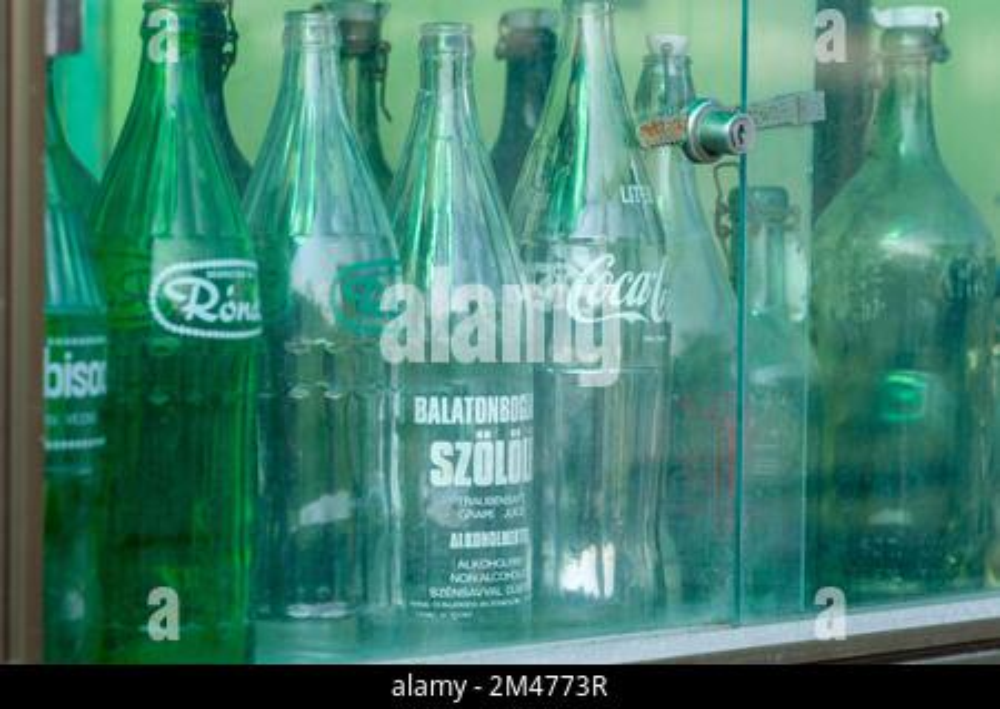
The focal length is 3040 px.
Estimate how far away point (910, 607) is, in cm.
160.9
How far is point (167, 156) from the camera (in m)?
1.472
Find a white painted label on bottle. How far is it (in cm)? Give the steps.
Pixel: (474, 503)
Endpoints: (470, 618), (476, 396)
Size in the image = √((476 - 470)² + (618 - 396)²) = 222 px
Actual size ≈ 11.0 cm
Distance = focal length · actual size / size in the image = 3040 · 11.0 / 222 = 150.6 cm
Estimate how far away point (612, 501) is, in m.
1.570
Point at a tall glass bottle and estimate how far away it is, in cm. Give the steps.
Pixel: (323, 354)
Endpoints: (314, 12), (327, 647)
Size in the image = √((327 - 314)² + (647 - 12)²) = 635 px
Actual size ≈ 31.3 cm
Distance = focal length · actual size / size in the image = 3040 · 31.3 / 635 = 149.8 cm
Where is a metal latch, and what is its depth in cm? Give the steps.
Pixel: (730, 125)
Endpoints: (641, 143), (825, 107)
Size in the image = √((825 - 641)² + (143 - 107)²) = 187 px
Actual size ≈ 9.7 cm
Distance = focal length · actual size / size in the image = 3040 · 9.7 / 187 = 157.7 cm
